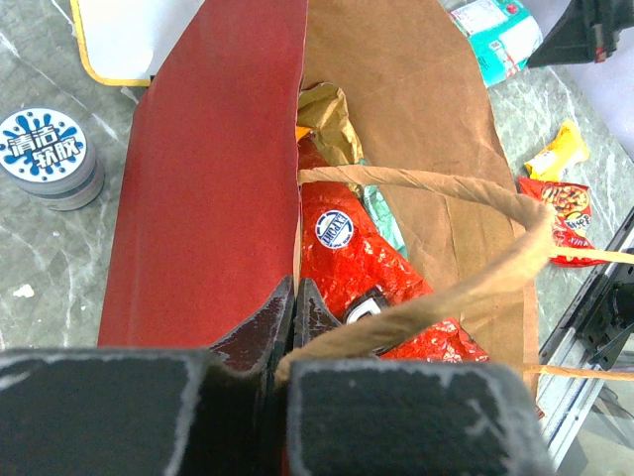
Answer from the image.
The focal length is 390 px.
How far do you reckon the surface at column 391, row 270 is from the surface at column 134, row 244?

19.9cm

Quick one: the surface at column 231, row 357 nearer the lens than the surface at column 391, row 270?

yes

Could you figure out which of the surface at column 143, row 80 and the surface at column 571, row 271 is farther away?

the surface at column 571, row 271

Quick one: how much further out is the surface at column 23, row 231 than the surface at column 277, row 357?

25.2cm

